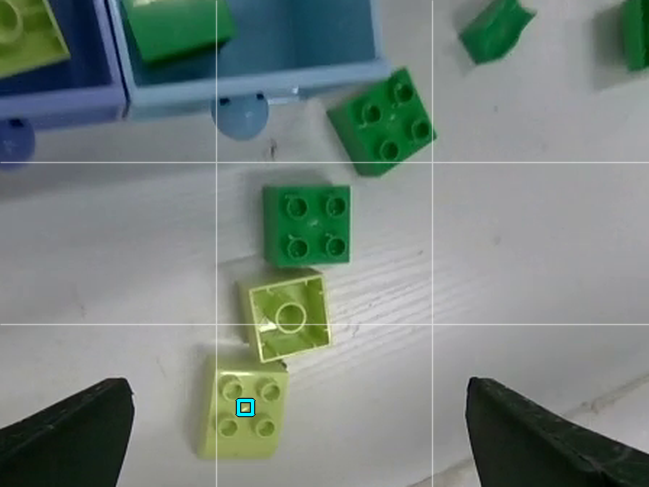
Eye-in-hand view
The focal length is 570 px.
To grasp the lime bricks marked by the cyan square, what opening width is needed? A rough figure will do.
3 centimetres
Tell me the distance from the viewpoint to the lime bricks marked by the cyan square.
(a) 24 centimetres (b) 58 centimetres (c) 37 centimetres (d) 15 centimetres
a
